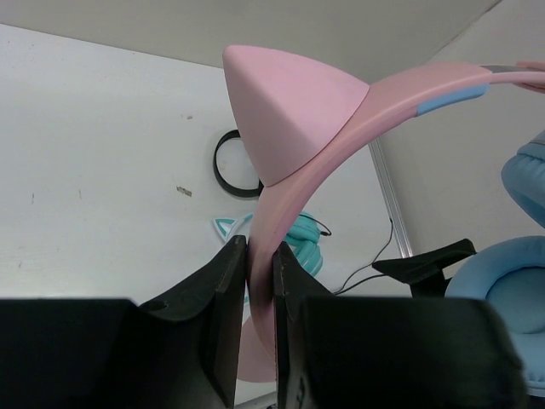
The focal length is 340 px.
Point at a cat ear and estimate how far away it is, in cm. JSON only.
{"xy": [285, 102], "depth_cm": 10.9}
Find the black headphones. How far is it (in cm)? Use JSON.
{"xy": [226, 166], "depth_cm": 70.0}
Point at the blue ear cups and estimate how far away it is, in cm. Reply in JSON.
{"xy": [519, 282], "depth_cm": 17.8}
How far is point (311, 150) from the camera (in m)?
0.108
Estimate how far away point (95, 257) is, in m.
0.525
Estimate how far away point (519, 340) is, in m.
0.165
